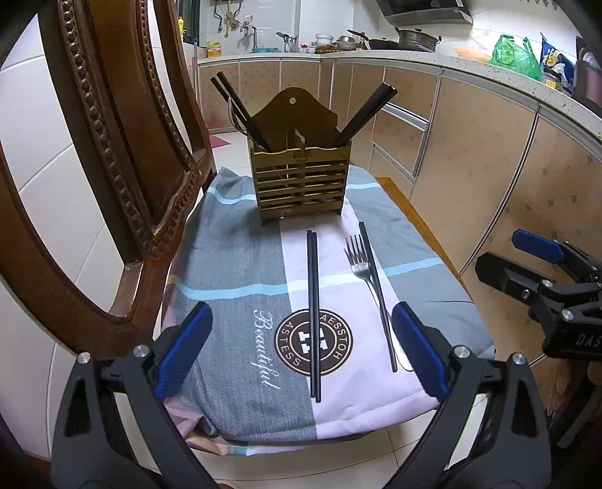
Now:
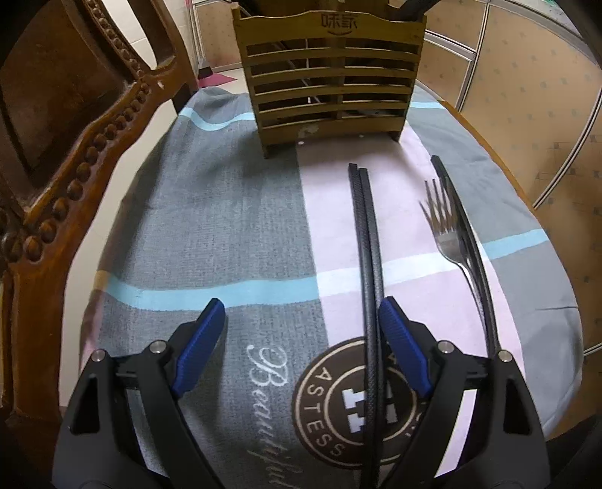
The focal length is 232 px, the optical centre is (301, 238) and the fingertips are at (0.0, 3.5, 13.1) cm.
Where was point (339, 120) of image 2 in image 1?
[303, 205]
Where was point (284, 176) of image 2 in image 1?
[272, 236]
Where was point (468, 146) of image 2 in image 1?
[388, 212]
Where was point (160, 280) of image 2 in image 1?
[205, 285]
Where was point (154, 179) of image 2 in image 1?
[195, 231]
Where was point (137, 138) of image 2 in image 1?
[192, 207]
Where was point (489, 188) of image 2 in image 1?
[397, 238]
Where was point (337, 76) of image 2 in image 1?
[301, 182]
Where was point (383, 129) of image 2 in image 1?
[329, 208]
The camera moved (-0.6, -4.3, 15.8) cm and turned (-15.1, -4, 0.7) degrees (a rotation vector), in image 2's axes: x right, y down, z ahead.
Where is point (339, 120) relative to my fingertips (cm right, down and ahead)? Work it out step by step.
Same point in image 1: (303, 205)
Lens distortion: too large to triangulate
Depth by eye ~ 18.1 cm
Right of the camera ~ 3.3 cm
Down from the camera ~ -10.3 cm
Offset = (right, down, depth) - fingertips = (3.3, -10.3, 18.1) - (0.0, 3.5, 13.1) = (3.3, -13.8, 5.0) cm
Would the fingertips close on that exact spot? no
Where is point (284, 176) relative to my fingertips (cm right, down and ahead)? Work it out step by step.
Same point in image 1: (272, 236)
Lens distortion: small
With the camera's turn undone = (272, 236) rotated by (15.1, 4, -0.7) degrees = (287, 174)
Parallax in x = 287 - 284 = 3 px, too small to triangulate
Depth by eye ~ 18.6 cm
Right of the camera ~ -1.4 cm
Down from the camera ~ -5.2 cm
Offset = (right, down, depth) - fingertips = (-1.4, -5.2, 18.6) - (0.0, 3.5, 13.1) = (-1.4, -8.7, 5.5) cm
Would the fingertips close on that exact spot? no
